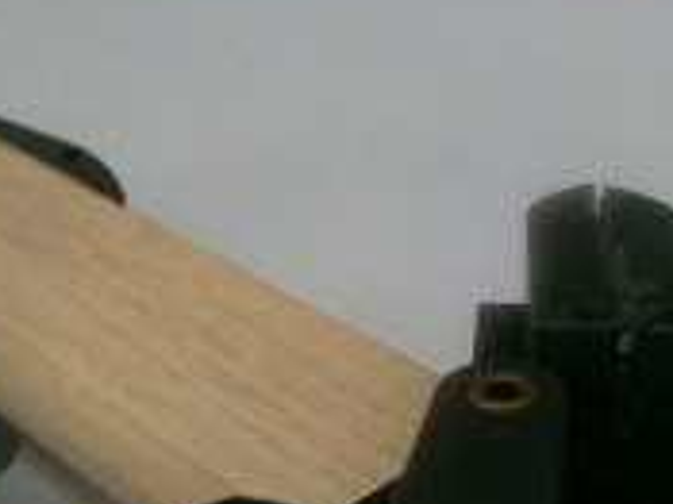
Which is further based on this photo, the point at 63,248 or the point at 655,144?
the point at 655,144

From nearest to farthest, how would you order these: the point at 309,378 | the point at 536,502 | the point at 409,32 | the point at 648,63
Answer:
the point at 536,502 < the point at 309,378 < the point at 648,63 < the point at 409,32

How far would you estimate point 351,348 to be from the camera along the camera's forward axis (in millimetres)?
104

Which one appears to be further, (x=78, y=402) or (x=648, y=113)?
(x=648, y=113)

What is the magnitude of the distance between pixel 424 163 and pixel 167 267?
0.659ft

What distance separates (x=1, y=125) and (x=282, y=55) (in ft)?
0.761

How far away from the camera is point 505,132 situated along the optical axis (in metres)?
0.324

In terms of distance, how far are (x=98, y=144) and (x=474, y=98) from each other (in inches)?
5.93

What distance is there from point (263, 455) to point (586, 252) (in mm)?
43

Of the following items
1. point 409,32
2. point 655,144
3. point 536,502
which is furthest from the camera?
point 409,32

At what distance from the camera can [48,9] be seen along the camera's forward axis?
440mm

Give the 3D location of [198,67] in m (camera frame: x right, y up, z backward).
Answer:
(-0.058, 0.082, -0.387)

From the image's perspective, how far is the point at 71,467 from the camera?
122 millimetres

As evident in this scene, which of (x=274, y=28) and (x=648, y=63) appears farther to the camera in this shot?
(x=274, y=28)

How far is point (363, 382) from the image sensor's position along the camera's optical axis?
101mm

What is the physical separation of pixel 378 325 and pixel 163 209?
3.94 inches

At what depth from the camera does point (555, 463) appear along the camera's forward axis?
6.1cm

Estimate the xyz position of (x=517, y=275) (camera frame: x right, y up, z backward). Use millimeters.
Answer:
(60, -8, -270)

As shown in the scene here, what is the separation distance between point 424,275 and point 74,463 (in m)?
0.170

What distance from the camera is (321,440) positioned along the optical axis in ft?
0.320

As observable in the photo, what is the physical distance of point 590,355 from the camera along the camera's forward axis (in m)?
0.076

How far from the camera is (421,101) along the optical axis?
1.137 feet

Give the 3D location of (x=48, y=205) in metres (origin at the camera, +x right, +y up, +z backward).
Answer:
(-0.043, 0.007, -0.140)
